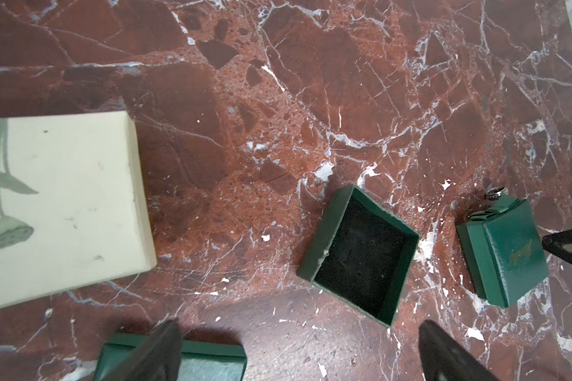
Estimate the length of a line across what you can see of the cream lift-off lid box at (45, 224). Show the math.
Real size ~ 8.5 cm
Opposite edges: (40, 116), (49, 293)
Apparent size = sqrt((49 - 40)**2 + (293 - 116)**2) = 177 px
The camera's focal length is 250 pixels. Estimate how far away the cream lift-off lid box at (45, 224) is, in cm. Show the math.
Distance from the camera = focal length * real size / apparent size = 250 * 8.5 / 177 = 12.0 cm
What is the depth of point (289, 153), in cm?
22.4
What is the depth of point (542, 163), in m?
0.379
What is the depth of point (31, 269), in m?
0.124
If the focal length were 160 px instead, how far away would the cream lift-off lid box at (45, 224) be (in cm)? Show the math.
Distance from the camera = focal length * real size / apparent size = 160 * 8.5 / 177 = 7.7 cm
